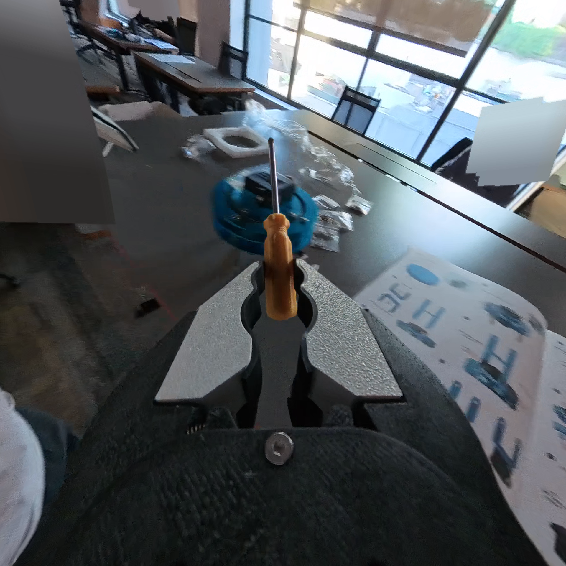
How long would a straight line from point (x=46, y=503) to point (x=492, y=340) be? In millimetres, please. 700 mm
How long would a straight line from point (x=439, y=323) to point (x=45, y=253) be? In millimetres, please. 2267 mm
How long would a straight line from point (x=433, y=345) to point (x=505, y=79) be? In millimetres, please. 3636 mm
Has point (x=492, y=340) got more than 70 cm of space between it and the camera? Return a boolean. false
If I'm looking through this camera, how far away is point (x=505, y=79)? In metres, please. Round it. 2.39 m
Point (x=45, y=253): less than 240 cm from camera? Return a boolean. true
